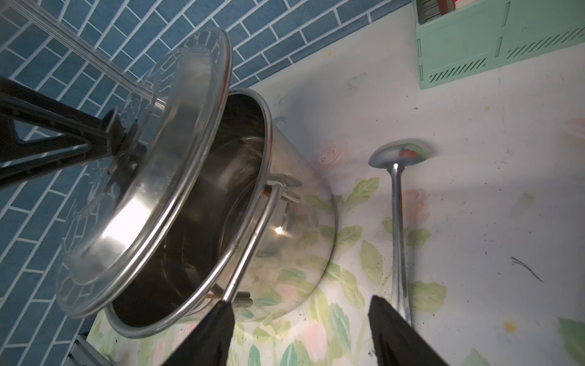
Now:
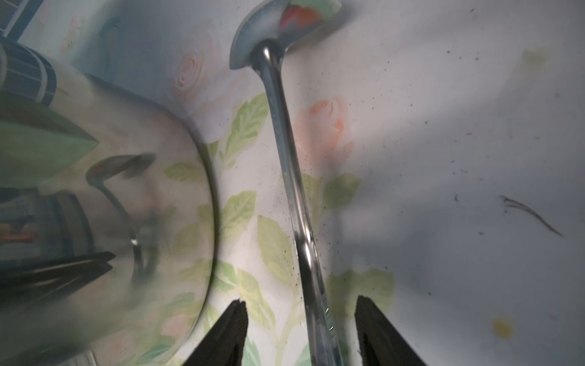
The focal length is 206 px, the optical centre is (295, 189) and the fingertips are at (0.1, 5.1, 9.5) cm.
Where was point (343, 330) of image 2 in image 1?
[412, 315]
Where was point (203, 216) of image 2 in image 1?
[326, 232]
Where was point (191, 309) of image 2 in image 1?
[301, 285]
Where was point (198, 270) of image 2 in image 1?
[314, 263]
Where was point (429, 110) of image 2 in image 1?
[473, 207]
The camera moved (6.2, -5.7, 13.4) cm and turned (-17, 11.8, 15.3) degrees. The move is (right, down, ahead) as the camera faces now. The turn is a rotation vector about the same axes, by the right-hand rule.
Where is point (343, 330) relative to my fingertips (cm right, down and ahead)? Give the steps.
In image 1: (412, 315)
Lens distortion: small
With the camera's turn undone = (412, 315) rotated by (17, -11.8, -15.3) degrees = (369, 213)
Disparity in y = 213 - 330 = -117 px
Pixels from centre = 213 - 189 = 24 px
Depth = (focal length * move down - pixels from centre * move ahead) / disparity = (206 * (-5.7) - 24 * 13.4) / (-117) = (-1174.2 - 321.6) / (-117) = -1495.8 / (-117) = 12.8 cm
Right of the camera ≈ 3.0 cm
Down from the camera ≈ 8.2 cm
From the fingertips = (right, down, depth) - fingertips = (3.0, 8.2, 12.8) - (0.1, 5.1, 9.5) = (2.9, 3.1, 3.3) cm
Would closing now pinch that exact spot? no
